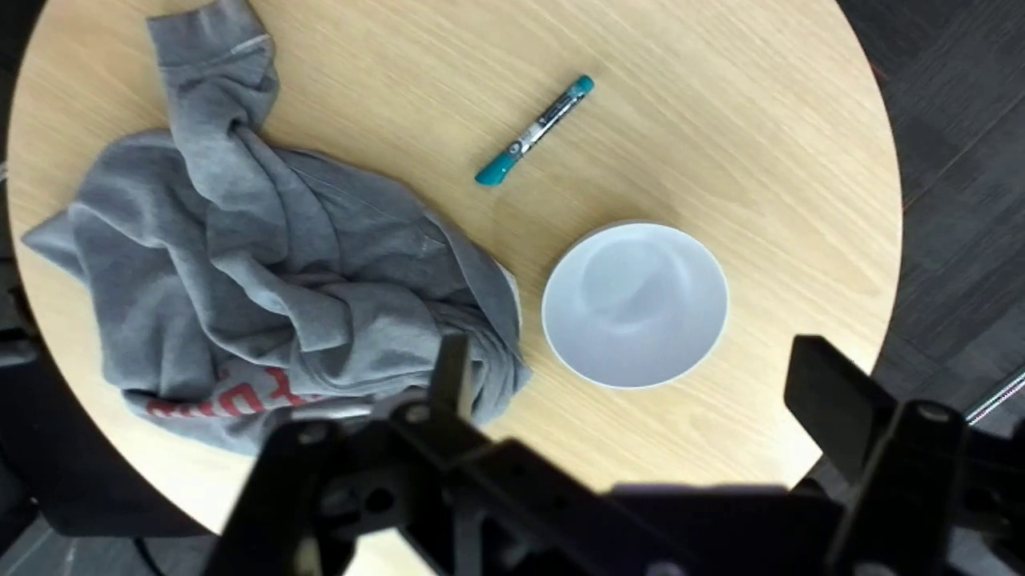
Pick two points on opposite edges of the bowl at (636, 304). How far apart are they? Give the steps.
Real size ≈ 17.5 cm
Edge pixels: (541, 305), (727, 305)
Apparent size = 727 - 541 = 186 px
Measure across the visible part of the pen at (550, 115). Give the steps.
Real size ≈ 13.3 cm
Edge pixels: (482, 185), (589, 77)
Apparent size = √((589 - 482)² + (185 - 77)²) = 152 px
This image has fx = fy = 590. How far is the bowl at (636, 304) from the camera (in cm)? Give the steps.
Depth = focal length × real size / apparent size = 590 × 17.5 / 186 = 55.5 cm
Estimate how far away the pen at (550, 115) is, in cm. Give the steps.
Depth = focal length × real size / apparent size = 590 × 13.3 / 152 = 51.6 cm
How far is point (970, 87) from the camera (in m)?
1.214
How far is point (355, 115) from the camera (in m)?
0.535
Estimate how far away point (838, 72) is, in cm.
51.1
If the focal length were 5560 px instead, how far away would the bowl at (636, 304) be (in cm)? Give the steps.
Depth = focal length × real size / apparent size = 5560 × 17.5 / 186 = 523.1 cm
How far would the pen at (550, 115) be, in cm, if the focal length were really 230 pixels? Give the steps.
Depth = focal length × real size / apparent size = 230 × 13.3 / 152 = 20.1 cm
